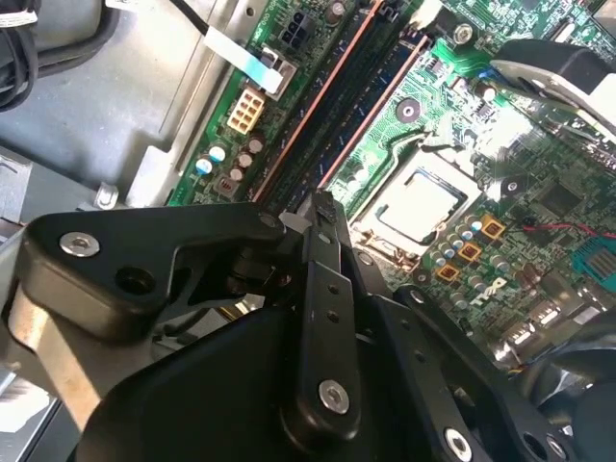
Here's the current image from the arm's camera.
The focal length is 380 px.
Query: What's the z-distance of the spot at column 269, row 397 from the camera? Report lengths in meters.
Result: 0.066 m
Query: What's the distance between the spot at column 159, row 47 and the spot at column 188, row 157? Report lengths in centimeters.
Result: 5.5 cm
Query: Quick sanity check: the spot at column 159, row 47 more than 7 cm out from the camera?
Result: yes
